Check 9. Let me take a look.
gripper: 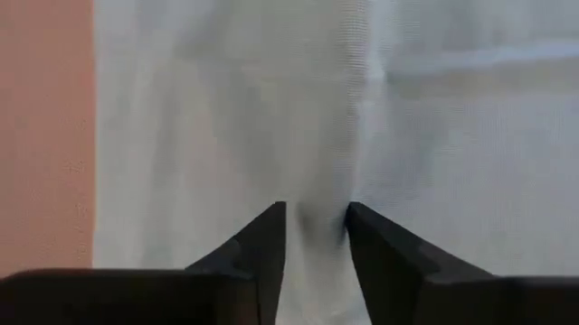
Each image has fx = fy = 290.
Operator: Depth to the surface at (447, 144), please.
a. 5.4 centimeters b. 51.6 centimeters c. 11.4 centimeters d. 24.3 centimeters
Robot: c
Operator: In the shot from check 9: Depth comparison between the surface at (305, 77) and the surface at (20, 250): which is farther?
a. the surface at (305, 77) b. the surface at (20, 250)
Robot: b
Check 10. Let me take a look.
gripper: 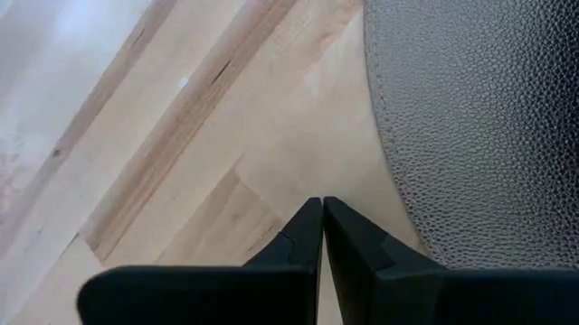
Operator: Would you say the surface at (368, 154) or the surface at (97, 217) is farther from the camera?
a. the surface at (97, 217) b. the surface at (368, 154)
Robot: a
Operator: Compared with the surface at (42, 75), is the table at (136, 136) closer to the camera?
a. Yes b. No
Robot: a
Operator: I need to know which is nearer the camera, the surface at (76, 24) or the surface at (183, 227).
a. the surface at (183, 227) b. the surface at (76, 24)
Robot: a
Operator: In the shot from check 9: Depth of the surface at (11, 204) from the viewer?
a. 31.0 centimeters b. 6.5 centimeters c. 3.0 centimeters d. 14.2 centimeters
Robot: d
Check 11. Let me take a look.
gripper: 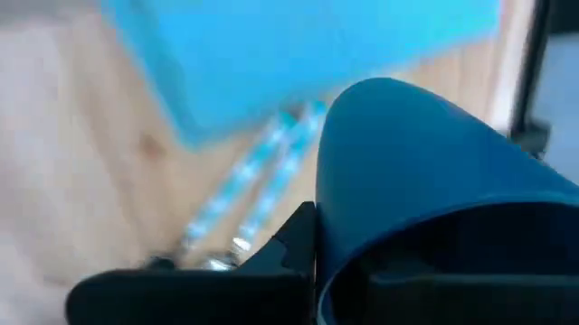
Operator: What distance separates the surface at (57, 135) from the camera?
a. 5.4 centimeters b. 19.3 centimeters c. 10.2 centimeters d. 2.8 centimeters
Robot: b
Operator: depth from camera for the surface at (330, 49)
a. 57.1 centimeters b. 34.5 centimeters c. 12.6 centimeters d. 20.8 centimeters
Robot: d
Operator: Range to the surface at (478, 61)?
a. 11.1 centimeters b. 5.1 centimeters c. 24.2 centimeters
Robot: c
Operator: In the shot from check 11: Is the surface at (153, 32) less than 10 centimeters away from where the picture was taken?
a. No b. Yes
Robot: a
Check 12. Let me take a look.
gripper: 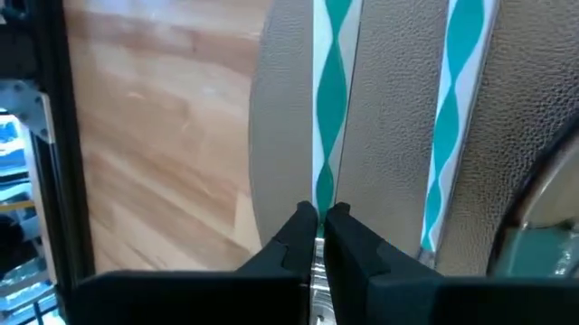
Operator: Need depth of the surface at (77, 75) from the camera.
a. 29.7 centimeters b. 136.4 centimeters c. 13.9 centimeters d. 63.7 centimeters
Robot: a
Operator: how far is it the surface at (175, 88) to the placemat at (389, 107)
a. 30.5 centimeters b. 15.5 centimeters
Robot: b
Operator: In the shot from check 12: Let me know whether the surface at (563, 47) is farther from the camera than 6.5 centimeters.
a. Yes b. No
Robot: a
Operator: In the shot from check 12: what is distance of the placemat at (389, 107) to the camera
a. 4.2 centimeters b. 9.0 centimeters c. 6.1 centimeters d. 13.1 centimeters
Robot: d
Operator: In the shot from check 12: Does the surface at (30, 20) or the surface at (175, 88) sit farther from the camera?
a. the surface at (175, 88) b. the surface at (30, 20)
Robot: b
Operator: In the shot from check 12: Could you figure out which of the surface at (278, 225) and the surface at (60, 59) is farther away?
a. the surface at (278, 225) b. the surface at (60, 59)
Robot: b
